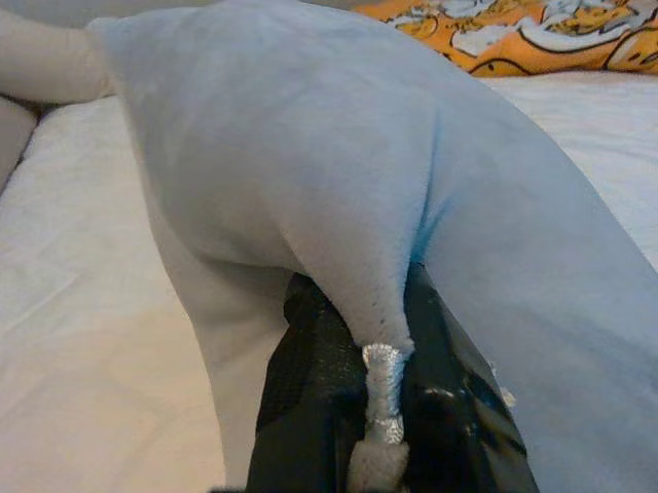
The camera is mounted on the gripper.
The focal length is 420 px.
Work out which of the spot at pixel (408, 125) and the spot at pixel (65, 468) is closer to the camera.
spot at pixel (408, 125)
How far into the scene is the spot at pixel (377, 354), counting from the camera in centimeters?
6.2
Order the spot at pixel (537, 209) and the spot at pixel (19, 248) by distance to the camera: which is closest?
spot at pixel (537, 209)
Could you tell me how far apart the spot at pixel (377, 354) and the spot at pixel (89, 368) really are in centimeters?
35.4
